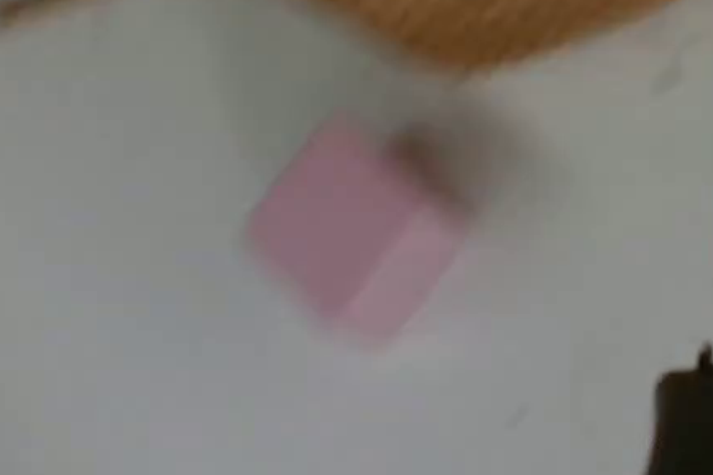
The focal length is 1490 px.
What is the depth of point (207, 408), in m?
0.38
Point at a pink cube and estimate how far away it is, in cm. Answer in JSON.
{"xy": [354, 227], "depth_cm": 34.7}
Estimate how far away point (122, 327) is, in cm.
39.7
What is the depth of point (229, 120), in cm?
40.0
